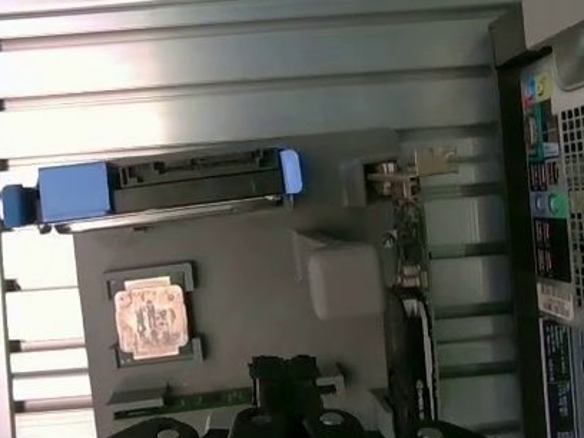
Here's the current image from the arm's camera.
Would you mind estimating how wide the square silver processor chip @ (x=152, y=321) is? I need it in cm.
4.3
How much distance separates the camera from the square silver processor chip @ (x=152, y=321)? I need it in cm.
34.7
